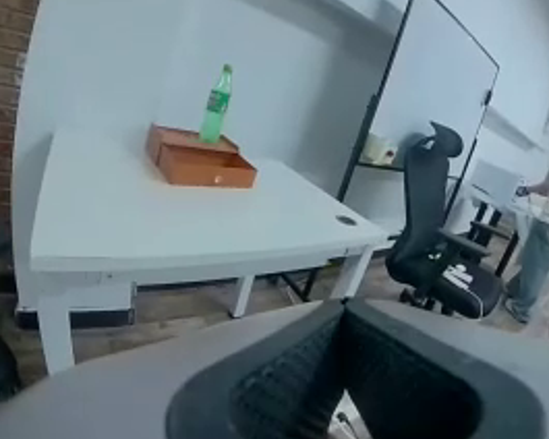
| farther from camera (the green bottle at column 220, row 100 vs the point at column 241, row 295) | point at column 241, row 295 |
| the point at column 498, row 160 distance from lens (feet) | 9 |
| the point at column 272, row 65 or the point at column 253, row 270 in front | point at column 253, row 270 |
| the point at column 102, row 193 depth estimate (feet) | 2 |
| sensor-to-point at column 537, row 75 distance (feet) | 8 |
| camera range to the point at column 243, row 303 (feet) | 5 |
